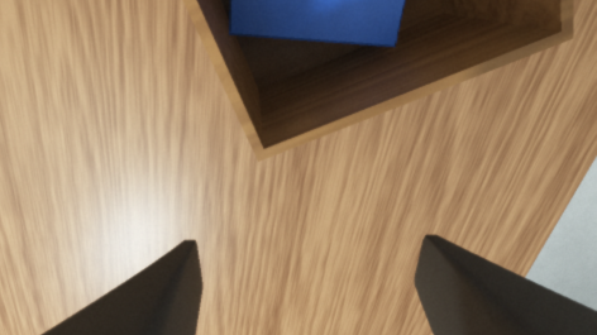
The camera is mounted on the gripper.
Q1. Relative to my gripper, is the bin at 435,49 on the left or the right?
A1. Right

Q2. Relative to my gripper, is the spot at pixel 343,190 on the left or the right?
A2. Right

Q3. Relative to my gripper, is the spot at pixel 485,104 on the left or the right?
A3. Right

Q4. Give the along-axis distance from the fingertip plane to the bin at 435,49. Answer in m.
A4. Approx. 0.071 m

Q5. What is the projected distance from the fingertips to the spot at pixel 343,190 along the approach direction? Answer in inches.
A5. Approx. 4.8 in

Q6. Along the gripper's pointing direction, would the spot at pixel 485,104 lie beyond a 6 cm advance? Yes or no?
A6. Yes

